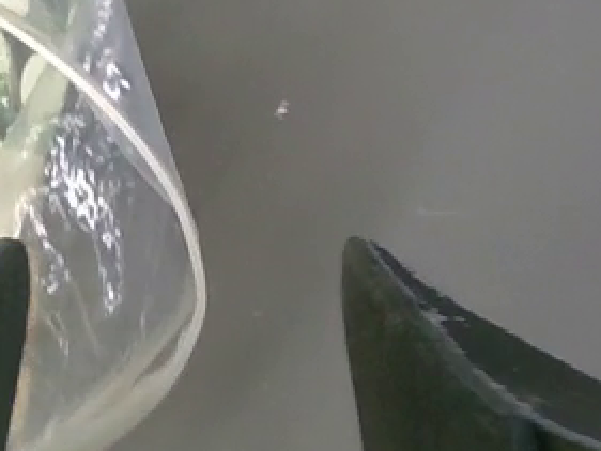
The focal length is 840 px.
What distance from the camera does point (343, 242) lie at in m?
0.326

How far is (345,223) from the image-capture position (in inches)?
12.88

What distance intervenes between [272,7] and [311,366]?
14.4 cm

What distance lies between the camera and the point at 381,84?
335 millimetres

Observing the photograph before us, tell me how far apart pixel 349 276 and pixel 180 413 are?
18.9 cm

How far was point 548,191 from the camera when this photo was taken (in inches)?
12.97

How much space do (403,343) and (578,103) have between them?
9.92 inches

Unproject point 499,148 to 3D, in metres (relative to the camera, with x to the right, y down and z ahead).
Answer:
(0.076, -0.030, 0.332)

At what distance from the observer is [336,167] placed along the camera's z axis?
33.0cm

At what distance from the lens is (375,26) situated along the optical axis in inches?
13.34

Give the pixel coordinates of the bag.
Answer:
(142,159)

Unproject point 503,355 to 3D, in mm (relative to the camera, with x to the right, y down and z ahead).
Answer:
(22, 14, 98)

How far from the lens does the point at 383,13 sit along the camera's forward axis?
340 mm

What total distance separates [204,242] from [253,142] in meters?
0.044

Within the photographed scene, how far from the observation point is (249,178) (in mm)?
329
